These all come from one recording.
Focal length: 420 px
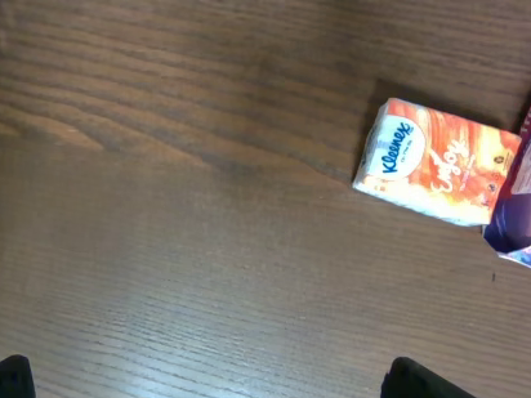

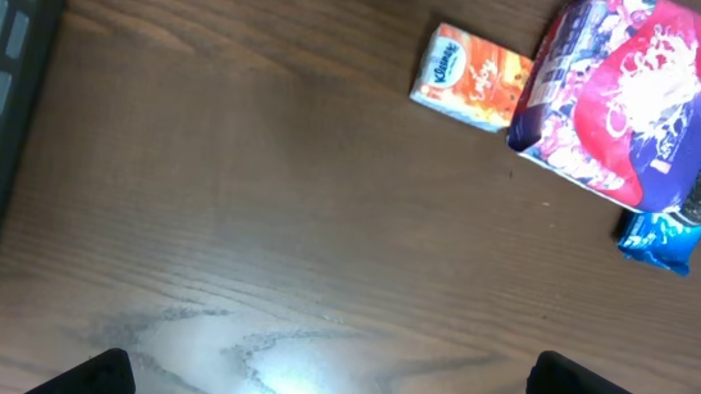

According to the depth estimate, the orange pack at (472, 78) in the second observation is 293 millimetres from the camera.
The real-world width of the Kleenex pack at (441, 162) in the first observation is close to 75 millimetres.
